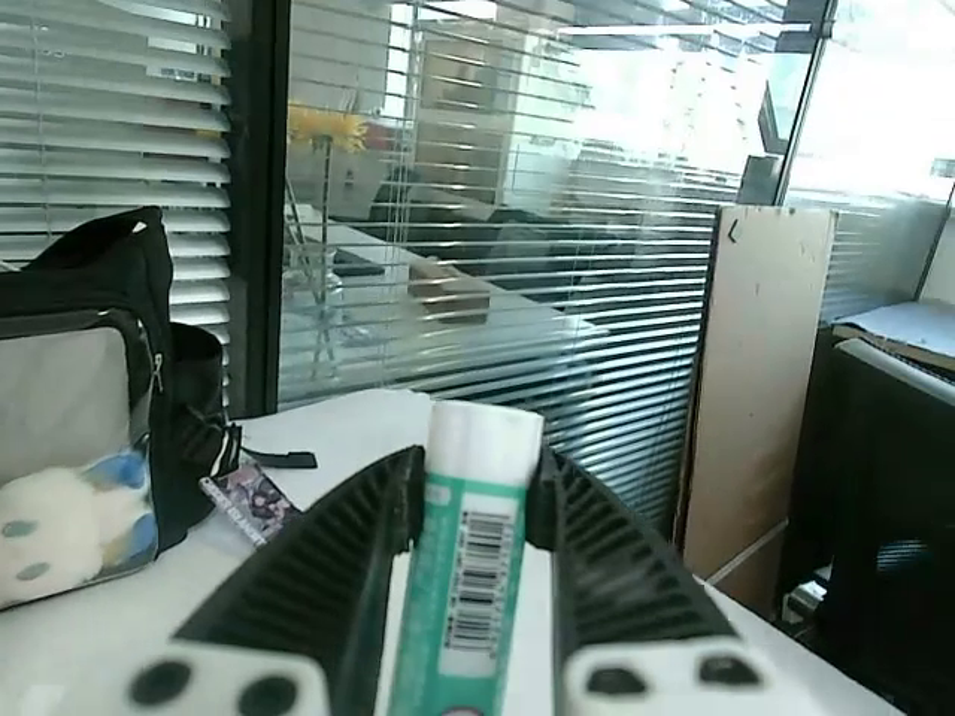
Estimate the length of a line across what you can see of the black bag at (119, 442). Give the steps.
Physical size ≈ 24.0 cm
Edge pixels: (119, 215), (119, 573)
Apparent size = 573 - 215 = 358 px
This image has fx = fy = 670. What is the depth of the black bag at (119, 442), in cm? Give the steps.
Distance = focal length · physical size / apparent size = 670 · 24.0 / 358 = 44.9 cm
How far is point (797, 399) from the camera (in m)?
1.24
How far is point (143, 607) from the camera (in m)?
0.43
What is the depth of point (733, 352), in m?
1.07
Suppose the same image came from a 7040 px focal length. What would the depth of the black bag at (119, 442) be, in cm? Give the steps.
Distance = focal length · physical size / apparent size = 7040 · 24.0 / 358 = 472.0 cm
